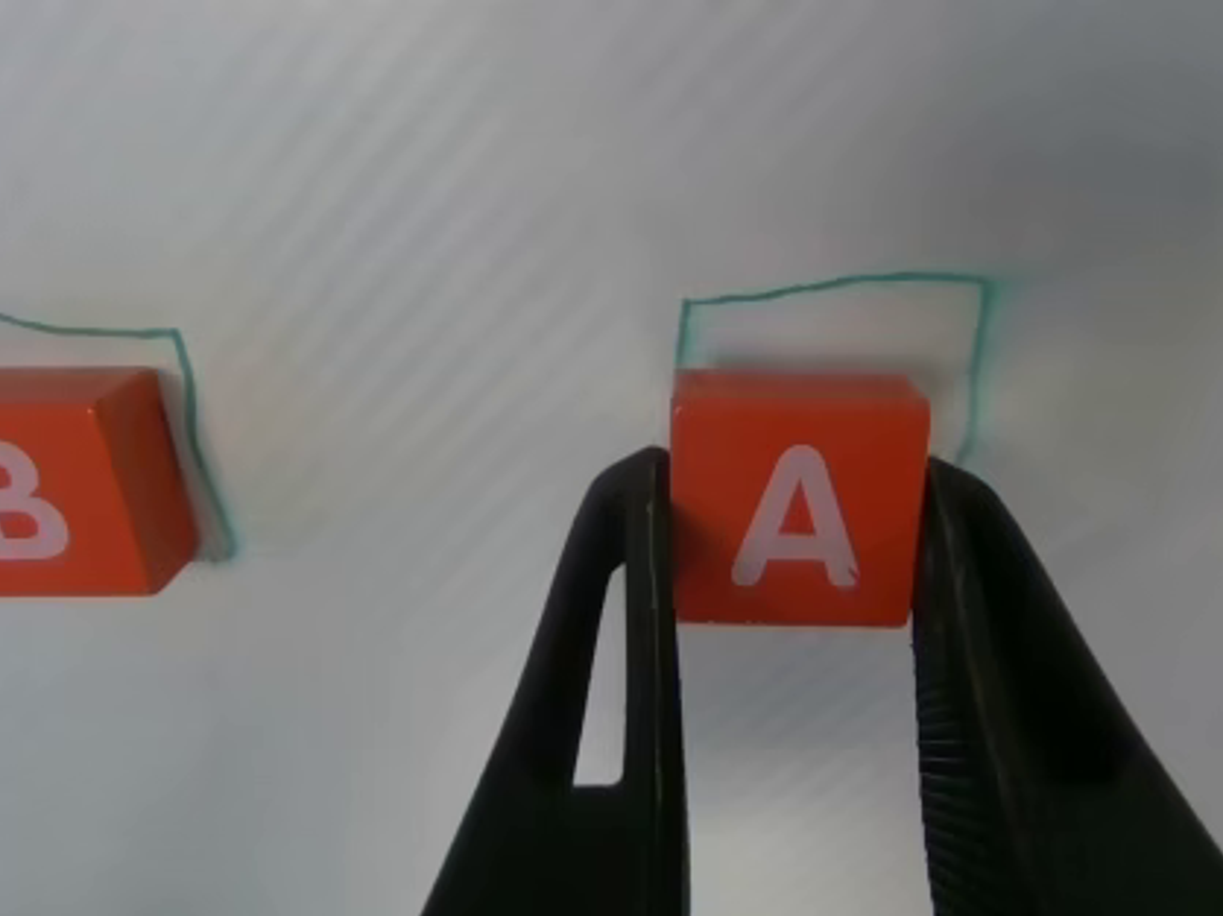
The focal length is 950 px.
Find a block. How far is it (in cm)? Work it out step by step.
Position in the image: (27, 452)
Edges: (33, 370), (33, 595)
Size in pixels = 595 - 370 = 225 px
True size ~ 3.1 cm
Depth = focal length * true size / size in pixels = 950 * 3.1 / 225 = 13.1 cm
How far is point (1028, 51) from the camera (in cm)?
11.6
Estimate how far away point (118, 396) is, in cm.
12.6
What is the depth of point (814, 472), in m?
0.11
